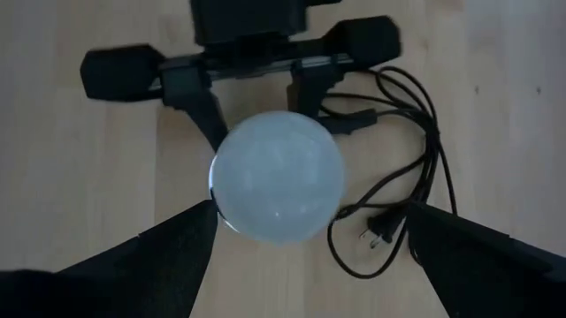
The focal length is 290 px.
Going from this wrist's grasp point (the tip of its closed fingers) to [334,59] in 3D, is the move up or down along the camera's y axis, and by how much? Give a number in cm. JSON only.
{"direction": "up", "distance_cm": 7.9}

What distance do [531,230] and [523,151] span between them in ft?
0.262

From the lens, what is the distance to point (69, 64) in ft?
0.813

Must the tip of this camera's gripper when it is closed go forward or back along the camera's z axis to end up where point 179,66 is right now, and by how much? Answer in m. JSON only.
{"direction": "forward", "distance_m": 0.047}

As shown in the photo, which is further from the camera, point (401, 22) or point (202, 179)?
point (401, 22)

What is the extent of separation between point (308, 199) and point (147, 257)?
67 millimetres

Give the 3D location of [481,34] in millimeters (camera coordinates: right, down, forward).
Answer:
(202, -131, 294)

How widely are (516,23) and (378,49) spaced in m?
0.241

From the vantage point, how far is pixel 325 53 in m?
0.174

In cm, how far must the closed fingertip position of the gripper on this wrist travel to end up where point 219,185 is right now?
4.0

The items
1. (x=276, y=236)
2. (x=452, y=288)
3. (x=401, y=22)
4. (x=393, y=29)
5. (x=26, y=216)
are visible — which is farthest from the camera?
(x=401, y=22)

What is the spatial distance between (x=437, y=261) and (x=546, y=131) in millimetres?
310

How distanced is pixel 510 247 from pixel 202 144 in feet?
0.754

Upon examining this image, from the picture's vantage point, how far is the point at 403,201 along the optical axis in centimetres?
27.0

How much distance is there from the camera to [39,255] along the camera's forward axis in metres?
0.235

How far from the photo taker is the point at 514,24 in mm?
299

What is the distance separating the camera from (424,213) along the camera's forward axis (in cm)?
9.5

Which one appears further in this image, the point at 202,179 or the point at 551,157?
the point at 551,157

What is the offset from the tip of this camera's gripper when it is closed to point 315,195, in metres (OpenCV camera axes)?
(0.002, -0.004, 0.009)

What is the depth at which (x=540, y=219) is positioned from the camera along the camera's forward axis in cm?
28.6

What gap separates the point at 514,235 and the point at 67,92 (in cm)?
43.7

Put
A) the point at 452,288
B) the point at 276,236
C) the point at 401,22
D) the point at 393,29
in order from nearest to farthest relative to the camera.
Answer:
the point at 452,288, the point at 276,236, the point at 393,29, the point at 401,22

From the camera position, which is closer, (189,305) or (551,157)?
(189,305)

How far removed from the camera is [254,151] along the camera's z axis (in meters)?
0.118

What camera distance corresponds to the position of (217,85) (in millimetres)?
261

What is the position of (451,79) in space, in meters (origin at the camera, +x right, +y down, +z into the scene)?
(0.167, -0.082, 0.287)

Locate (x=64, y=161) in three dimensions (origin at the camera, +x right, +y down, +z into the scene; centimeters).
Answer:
(-18.8, 0.0, 24.2)
